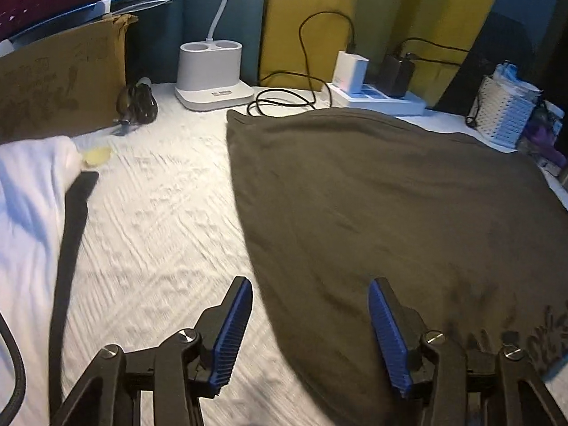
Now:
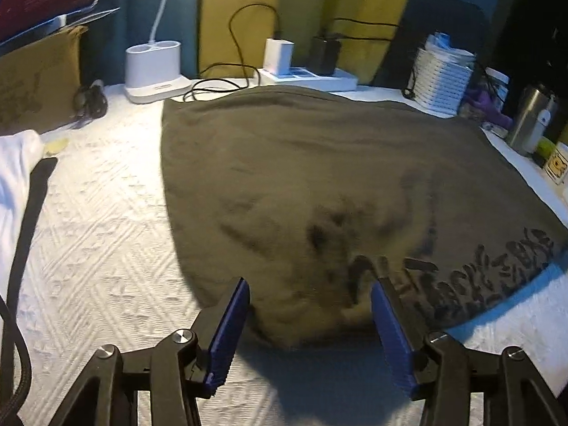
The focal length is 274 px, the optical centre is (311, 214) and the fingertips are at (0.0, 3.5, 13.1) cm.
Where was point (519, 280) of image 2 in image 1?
out of view
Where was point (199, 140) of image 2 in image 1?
[275, 171]
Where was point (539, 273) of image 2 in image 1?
out of view
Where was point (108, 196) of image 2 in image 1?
[170, 236]
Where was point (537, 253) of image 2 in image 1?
out of view
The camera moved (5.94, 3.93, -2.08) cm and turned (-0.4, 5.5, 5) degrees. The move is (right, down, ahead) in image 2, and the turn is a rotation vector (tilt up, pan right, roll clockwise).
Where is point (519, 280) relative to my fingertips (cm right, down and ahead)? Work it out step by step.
Match in image 1: out of view, so can't triangulate
Depth ~ 19.5 cm
Right of the camera ~ 19.3 cm
Down from the camera ~ 6.2 cm
From the fingertips = (right, down, depth) - fingertips = (19.3, 6.2, 19.5) - (0.0, 3.5, 13.1) = (19.3, 2.7, 6.4) cm
Would closing now pinch that exact spot? no
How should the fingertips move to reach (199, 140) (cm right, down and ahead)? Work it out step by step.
Match in image 1: (275, 171)
Lens distortion: too large to triangulate
Depth ~ 24.6 cm
Right of the camera ~ -11.0 cm
Down from the camera ~ -7.2 cm
From the fingertips = (right, down, depth) - fingertips = (-11.0, -7.2, 24.6) - (0.0, 3.5, 13.1) = (-11.0, -10.7, 11.5) cm
Would closing now pinch that exact spot? no
